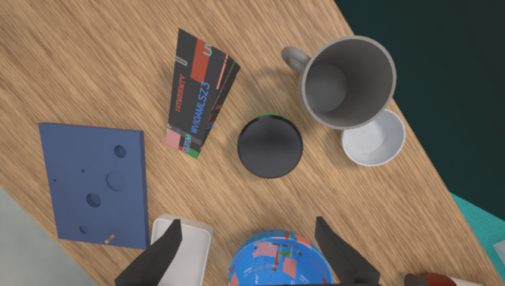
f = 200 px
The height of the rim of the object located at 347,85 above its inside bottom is 87 millimetres.
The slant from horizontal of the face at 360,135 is 0°.
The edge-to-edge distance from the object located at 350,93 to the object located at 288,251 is 145 millimetres.
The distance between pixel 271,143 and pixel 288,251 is 189 millimetres.
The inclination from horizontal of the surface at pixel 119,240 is 0°.
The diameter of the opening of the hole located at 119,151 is 19 millimetres.
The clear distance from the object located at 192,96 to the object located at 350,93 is 51 millimetres.
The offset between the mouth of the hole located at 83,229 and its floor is 4 millimetres.
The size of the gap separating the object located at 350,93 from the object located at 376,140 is 10 millimetres.
